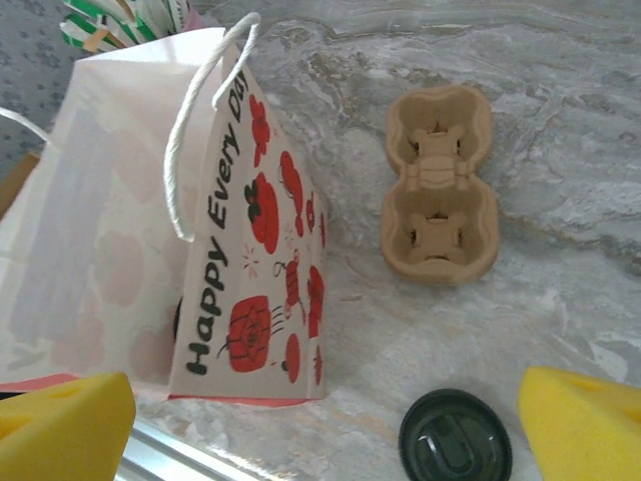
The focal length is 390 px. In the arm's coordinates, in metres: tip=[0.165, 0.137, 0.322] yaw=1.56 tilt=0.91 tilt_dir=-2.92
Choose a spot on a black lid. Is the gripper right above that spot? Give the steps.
Black lid: at (453, 438)
Where the gripper would land: (418, 409)
Gap right in the picture ≈ 0.024 m
Gap up in the picture ≈ -0.022 m
Picture right, in the arm's axes = (cos(yaw), sin(yaw)) = (cos(1.56), sin(1.56)) = (0.011, 1.000)
Picture up, in the arm's axes = (-sin(yaw), cos(yaw)) = (-1.000, 0.011)
Move = gap right · picture right + gap up · picture up = 0.024 · (0.011, 1.000) + (-0.022) · (-1.000, 0.011) = (0.022, 0.024) m
Target = tip + move = (0.165, 0.137) + (0.022, 0.024) = (0.187, 0.161) m
Distance to move = √(0.022² + 0.024²) = 0.033 m
Lined up (within 0.02 m)? 0.033 ≥ 0.02, so no
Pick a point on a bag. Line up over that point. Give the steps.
Bag: at (98, 271)
Where the gripper would land: (418, 409)
Gap right in the picture ≈ -0.192 m
Gap up in the picture ≈ 0.090 m
Picture right, in the arm's axes = (cos(yaw), sin(yaw)) = (cos(1.56), sin(1.56)) = (0.011, 1.000)
Picture up, in the arm's axes = (-sin(yaw), cos(yaw)) = (-1.000, 0.011)
Move = gap right · picture right + gap up · picture up = -0.192 · (0.011, 1.000) + 0.090 · (-1.000, 0.011) = (-0.092, -0.191) m
Target = tip + move = (0.165, 0.137) + (-0.092, -0.191) = (0.073, -0.054) m
Distance to move = √((-0.092)² + (-0.191)²) = 0.212 m
Lined up to begin with (within 0.02 m)? 0.212 ≥ 0.02, so no
